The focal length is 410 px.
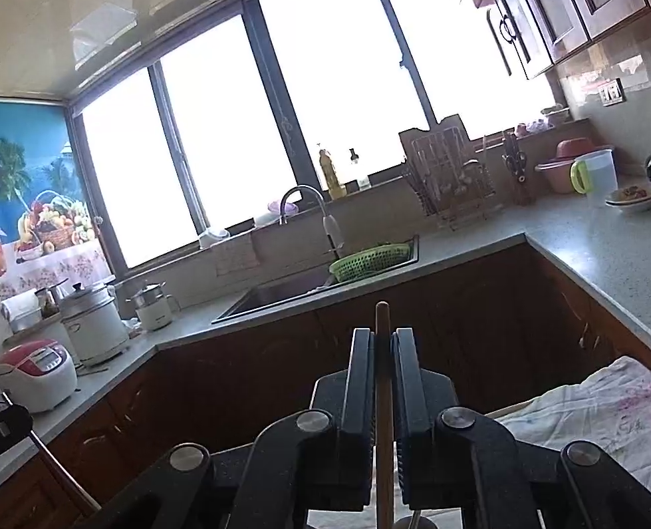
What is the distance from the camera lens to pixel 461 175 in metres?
1.448

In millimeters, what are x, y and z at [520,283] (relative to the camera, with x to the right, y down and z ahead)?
(593, 66, 1153)

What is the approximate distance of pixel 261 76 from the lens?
1901 millimetres

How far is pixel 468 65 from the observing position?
167.2 cm

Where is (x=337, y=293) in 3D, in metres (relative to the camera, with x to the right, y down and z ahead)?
(0.037, 0.090, 1.294)

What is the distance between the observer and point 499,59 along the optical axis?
152.4 cm

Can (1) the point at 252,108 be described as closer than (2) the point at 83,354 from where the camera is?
No

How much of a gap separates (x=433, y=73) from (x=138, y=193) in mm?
1747

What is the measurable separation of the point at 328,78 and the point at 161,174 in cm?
106.1

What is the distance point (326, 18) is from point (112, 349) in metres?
1.805

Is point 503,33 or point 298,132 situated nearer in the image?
point 503,33

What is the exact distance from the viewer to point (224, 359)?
4.779ft

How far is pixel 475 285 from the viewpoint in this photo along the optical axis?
3.911 feet

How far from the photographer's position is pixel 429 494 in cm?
6.8

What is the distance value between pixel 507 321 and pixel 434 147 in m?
0.693

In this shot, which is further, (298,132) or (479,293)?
(298,132)

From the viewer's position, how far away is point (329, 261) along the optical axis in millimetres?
1810

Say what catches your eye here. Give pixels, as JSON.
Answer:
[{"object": "wooden chopstick", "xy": [383, 482]}]
